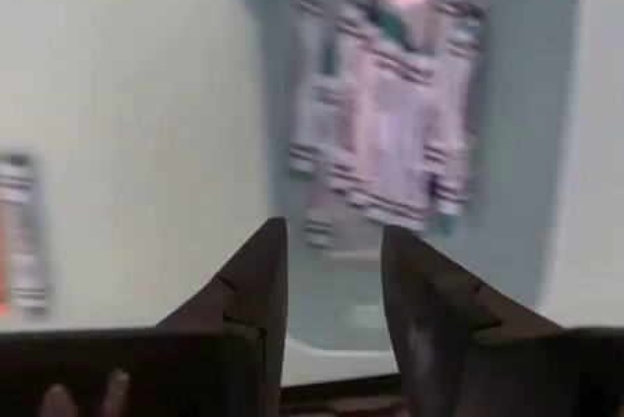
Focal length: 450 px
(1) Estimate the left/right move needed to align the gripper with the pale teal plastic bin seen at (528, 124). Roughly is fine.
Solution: right: 9 centimetres
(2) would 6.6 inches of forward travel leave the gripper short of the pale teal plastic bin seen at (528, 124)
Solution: nope
